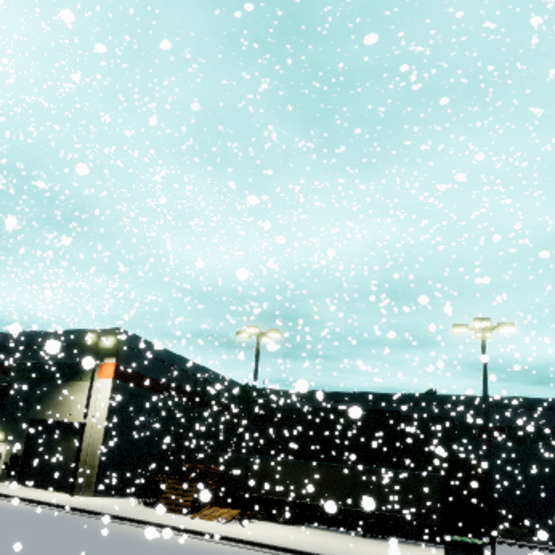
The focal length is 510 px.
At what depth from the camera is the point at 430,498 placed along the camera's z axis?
2976 cm

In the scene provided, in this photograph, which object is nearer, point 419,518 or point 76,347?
point 419,518

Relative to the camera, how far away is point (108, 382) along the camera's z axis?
3222cm

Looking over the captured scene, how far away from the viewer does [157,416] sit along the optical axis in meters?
37.1

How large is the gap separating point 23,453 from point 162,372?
1138 cm

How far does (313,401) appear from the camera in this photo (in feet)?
164

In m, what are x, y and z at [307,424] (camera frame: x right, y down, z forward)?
(2.10, 11.82, 40.76)

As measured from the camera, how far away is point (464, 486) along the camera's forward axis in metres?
33.5

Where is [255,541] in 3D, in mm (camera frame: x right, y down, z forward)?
(-921, 10335, 19382)

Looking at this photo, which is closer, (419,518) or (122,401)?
(419,518)

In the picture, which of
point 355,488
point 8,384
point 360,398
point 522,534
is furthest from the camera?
point 360,398

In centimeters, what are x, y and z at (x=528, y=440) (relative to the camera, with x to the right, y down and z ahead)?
(1932, 1310, 4307)

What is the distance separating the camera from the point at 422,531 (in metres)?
32.5

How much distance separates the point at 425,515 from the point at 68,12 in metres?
30.7

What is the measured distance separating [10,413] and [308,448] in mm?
22099

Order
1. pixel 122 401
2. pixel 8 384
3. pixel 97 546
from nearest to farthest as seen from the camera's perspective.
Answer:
pixel 97 546
pixel 122 401
pixel 8 384

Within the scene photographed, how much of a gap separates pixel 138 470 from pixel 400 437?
1878cm

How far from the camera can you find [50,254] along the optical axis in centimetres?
1168

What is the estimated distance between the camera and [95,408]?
105 feet

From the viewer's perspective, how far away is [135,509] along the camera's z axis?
25.7 metres

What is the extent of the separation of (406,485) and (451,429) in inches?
327

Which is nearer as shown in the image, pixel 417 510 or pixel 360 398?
pixel 417 510

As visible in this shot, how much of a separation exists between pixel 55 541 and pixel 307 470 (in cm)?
2014
